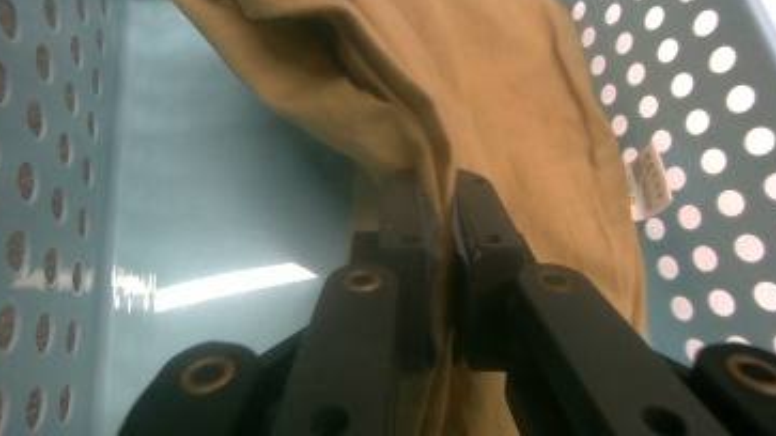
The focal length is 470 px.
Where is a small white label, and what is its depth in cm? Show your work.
Position in the image: (648, 187)
Opposite edges: (638, 151), (654, 214)
Span in the image = √((654 - 638)² + (214 - 151)²) = 65 px
True span ≈ 2.5 cm
Distance from the camera = focal length × true span / span in the image = 470 × 2.5 / 65 = 18.1 cm
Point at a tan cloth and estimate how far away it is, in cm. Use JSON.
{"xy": [447, 60], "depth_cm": 18.9}
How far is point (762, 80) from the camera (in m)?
0.14
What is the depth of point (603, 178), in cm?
19.2
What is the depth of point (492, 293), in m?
0.08
